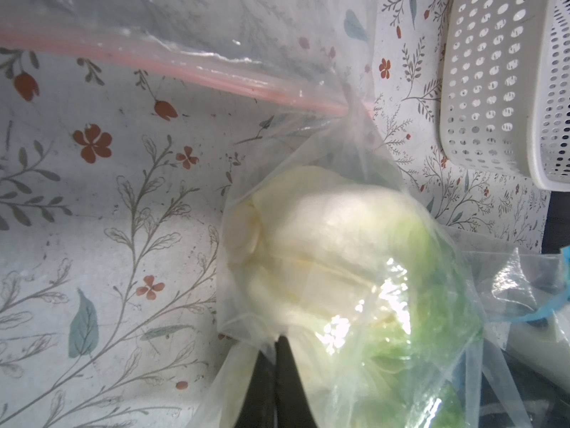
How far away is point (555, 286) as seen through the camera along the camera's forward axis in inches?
7.75

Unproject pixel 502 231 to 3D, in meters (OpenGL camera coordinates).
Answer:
(0.373, -0.028, -0.433)

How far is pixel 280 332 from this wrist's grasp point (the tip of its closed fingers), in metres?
0.017

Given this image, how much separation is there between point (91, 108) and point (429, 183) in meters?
0.317

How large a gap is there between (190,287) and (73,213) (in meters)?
0.074

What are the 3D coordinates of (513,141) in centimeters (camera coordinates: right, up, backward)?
(19.6, 5.9, -21.6)

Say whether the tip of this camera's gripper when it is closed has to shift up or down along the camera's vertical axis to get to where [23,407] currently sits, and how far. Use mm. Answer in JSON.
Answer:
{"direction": "down", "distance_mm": 41}

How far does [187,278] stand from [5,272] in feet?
0.270

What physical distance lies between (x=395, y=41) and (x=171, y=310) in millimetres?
281

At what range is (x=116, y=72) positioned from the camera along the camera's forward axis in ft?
0.385

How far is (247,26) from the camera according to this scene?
15.0 centimetres

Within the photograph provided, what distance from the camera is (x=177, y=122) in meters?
0.136

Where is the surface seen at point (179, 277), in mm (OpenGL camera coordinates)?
(-66, -37, -147)

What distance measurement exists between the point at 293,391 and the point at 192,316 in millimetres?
109

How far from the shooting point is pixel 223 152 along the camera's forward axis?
0.152m

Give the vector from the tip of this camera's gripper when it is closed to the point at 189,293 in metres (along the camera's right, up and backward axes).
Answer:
(-0.057, 0.003, -0.056)

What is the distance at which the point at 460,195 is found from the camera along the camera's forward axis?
0.333 metres

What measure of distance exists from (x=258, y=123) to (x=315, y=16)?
0.286 ft

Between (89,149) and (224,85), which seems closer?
(89,149)

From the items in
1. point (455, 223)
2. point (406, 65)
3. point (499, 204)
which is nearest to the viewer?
point (406, 65)

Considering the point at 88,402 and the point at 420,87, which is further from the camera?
the point at 420,87

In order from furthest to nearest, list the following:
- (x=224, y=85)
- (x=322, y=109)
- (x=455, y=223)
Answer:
(x=455, y=223)
(x=322, y=109)
(x=224, y=85)

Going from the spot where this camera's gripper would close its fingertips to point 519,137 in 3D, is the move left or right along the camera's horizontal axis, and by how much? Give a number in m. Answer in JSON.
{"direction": "right", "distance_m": 0.201}

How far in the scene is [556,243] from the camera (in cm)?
57.6

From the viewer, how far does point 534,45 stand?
19.1cm

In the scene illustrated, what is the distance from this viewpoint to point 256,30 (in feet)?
0.503

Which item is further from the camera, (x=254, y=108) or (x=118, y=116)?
(x=254, y=108)
